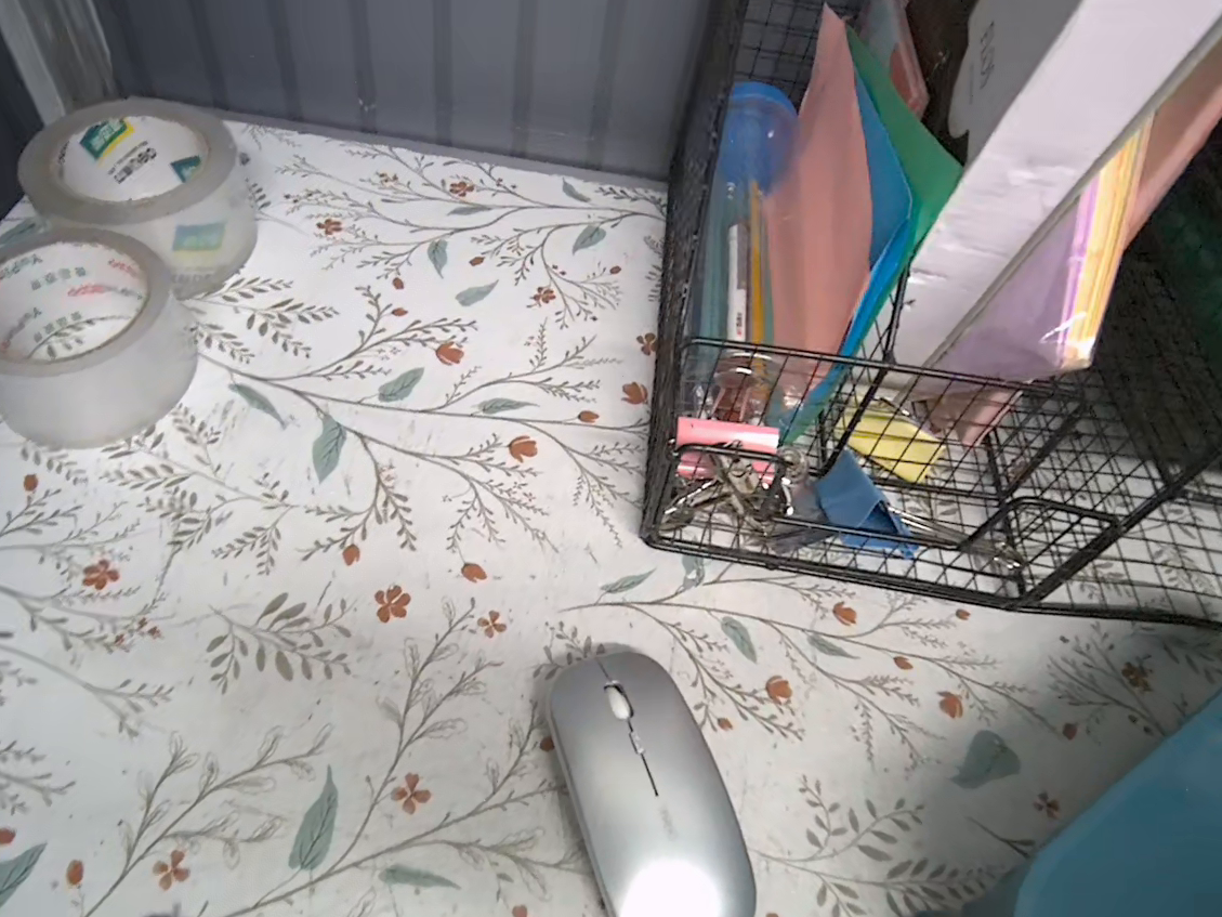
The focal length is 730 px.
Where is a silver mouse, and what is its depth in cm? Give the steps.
Position in the image: (655, 799)
Edges: (582, 833), (724, 782)
Size in pixels = √((724 - 582)² + (833 - 782)²) = 151 px
Physical size ≈ 5.6 cm
Distance = focal length · physical size / size in pixels = 730 · 5.6 / 151 = 27.1 cm
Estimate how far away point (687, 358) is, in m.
0.329
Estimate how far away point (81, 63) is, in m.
0.523
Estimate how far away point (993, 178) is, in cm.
27.1
